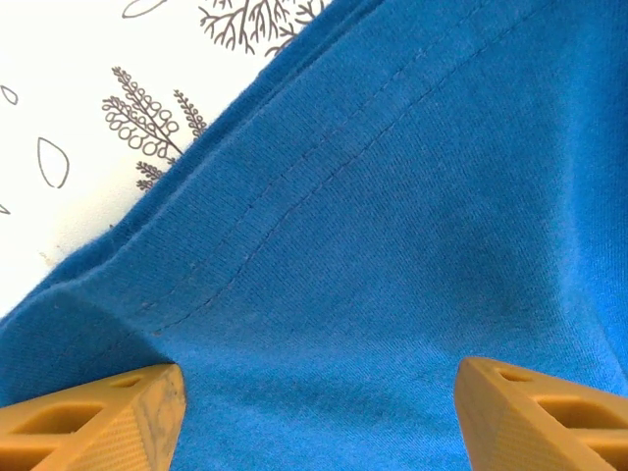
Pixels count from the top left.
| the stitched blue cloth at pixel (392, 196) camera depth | 8 centimetres |
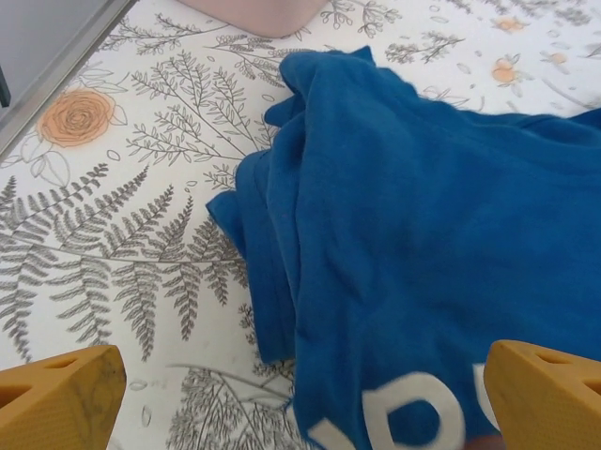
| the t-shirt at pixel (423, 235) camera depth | 12 centimetres |
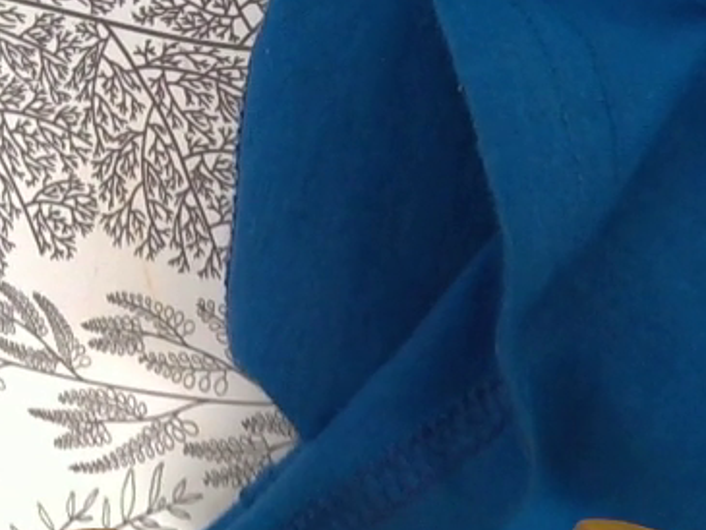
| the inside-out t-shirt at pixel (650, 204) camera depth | 11 centimetres |
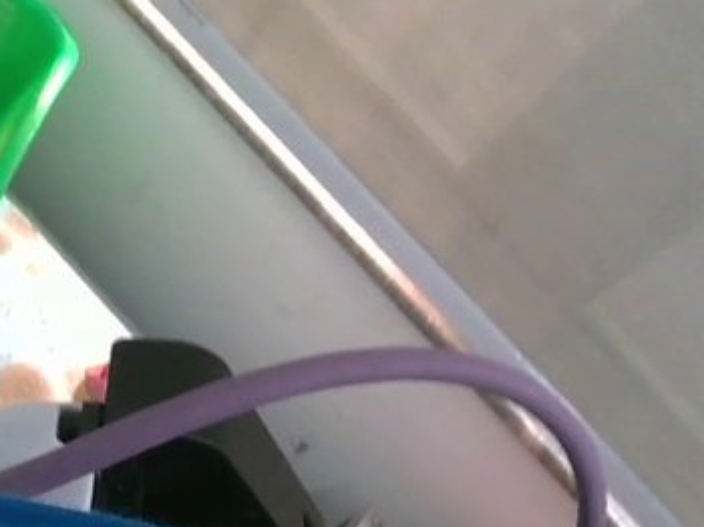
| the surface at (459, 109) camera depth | 63 centimetres |
